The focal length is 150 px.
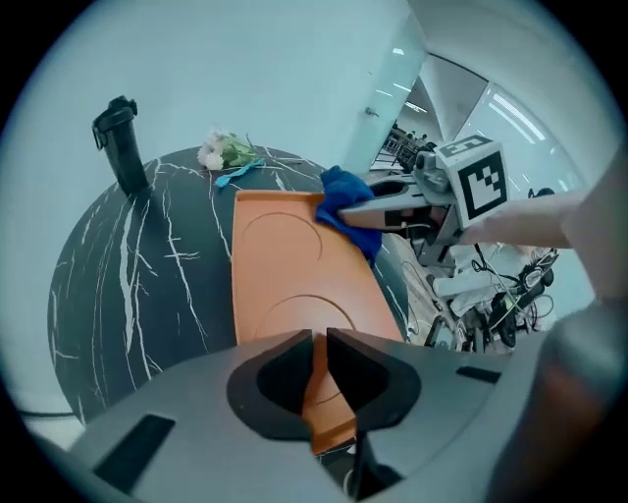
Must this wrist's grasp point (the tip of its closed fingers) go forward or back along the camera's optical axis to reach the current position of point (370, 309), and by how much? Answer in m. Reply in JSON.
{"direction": "forward", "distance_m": 0.024}

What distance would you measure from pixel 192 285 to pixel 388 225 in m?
0.248

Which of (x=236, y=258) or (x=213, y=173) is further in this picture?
(x=213, y=173)

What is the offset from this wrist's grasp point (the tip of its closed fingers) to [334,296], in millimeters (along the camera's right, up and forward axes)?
(8, 15, 23)

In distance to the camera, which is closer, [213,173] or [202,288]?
[202,288]

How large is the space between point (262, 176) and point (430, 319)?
5.235 ft

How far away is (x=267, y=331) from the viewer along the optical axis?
11.0cm

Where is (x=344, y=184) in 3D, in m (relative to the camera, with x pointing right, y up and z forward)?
(0.032, 0.079, 0.156)

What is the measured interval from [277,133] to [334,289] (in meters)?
1.311

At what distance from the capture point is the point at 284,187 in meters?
0.329

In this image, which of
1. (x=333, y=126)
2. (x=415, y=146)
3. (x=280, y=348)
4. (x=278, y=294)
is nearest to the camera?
(x=280, y=348)

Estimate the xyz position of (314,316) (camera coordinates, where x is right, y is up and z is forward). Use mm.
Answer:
(-2, -54, 123)

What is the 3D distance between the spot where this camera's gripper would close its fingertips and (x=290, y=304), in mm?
34

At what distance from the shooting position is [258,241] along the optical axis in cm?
14.0

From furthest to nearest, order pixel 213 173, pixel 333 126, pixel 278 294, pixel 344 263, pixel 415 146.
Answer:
pixel 415 146, pixel 333 126, pixel 213 173, pixel 344 263, pixel 278 294

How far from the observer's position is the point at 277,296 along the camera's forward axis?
123 mm

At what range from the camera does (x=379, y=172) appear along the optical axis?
110.60 inches

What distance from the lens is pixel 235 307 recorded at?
111 mm

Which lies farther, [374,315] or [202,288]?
[202,288]

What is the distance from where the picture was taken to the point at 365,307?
13.4cm

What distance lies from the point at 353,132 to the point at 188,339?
205.2 cm

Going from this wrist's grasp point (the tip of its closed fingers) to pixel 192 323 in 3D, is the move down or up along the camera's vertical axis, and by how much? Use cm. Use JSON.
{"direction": "down", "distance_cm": 2.7}

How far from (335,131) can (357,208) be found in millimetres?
1643

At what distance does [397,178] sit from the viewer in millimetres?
176

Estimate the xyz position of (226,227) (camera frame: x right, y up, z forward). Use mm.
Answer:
(-149, 44, 220)

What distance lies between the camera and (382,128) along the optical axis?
1.576 m

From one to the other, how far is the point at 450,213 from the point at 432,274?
68.78 inches
